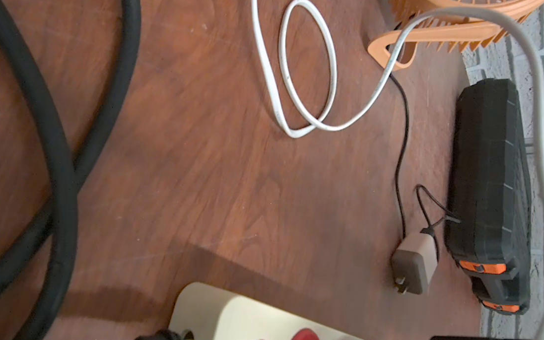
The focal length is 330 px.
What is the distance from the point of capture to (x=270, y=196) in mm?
190

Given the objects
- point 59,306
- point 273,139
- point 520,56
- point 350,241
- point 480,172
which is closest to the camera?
point 59,306

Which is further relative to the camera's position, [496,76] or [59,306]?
[496,76]

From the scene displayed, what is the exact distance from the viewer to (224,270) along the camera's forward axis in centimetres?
15.9

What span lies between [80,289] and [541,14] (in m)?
0.726

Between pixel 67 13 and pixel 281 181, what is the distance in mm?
128

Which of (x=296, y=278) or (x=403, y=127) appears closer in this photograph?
(x=296, y=278)

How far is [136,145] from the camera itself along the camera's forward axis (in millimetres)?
126

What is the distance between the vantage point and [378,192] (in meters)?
0.311

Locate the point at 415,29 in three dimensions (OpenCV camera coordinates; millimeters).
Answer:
(110, -101, 276)

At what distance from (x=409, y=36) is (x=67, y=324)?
28.7 cm

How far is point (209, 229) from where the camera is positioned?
6.03 inches

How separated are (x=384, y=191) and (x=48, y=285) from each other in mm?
286

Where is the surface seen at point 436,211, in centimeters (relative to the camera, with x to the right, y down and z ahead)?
(21.6, 5.3, 46.2)

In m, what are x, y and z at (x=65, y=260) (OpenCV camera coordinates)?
(-0.064, 0.026, 0.096)

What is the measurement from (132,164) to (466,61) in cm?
72.0

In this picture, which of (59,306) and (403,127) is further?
(403,127)

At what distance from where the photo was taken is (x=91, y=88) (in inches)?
4.47

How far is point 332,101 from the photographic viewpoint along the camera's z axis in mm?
250

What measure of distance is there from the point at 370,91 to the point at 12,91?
0.265 meters

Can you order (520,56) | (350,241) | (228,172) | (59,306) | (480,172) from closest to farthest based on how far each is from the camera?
(59,306), (228,172), (350,241), (480,172), (520,56)

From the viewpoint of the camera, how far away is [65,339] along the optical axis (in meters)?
0.102

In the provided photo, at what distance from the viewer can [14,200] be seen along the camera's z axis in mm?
93
